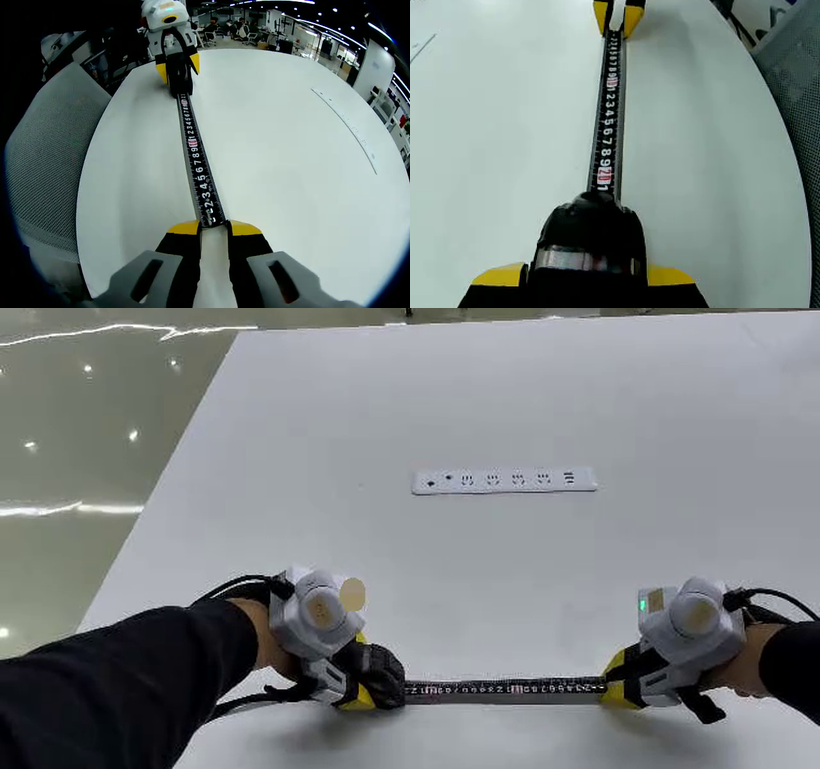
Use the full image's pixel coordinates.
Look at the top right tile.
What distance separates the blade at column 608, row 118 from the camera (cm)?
20.0 centimeters
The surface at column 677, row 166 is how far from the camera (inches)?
7.1 inches
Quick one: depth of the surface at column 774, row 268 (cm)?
13.8 centimeters
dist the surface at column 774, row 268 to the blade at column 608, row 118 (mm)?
198 millimeters
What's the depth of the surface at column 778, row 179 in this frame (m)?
0.178 meters
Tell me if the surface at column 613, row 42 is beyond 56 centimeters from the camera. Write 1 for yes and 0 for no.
0
